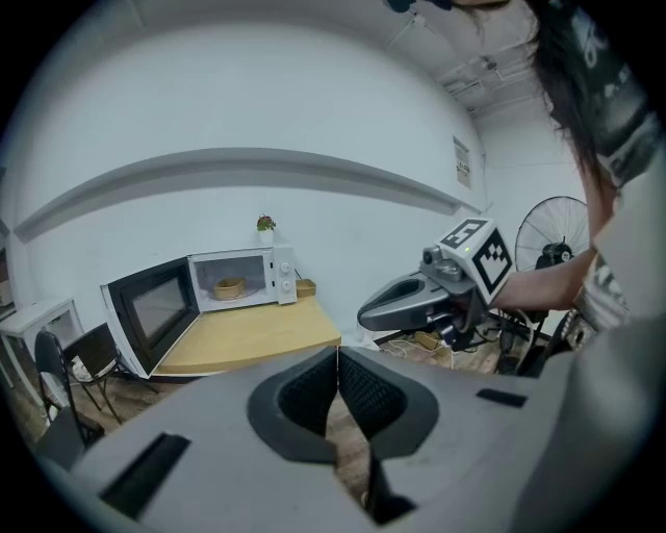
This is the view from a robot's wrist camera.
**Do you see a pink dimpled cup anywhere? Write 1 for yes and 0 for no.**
0

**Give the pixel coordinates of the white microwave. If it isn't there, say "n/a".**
x=236, y=278

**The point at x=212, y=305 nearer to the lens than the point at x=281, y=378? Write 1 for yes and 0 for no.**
0

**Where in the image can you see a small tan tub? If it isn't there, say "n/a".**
x=303, y=287

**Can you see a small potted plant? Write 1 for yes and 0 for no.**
1

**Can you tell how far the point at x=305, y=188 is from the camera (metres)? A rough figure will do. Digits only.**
0.91

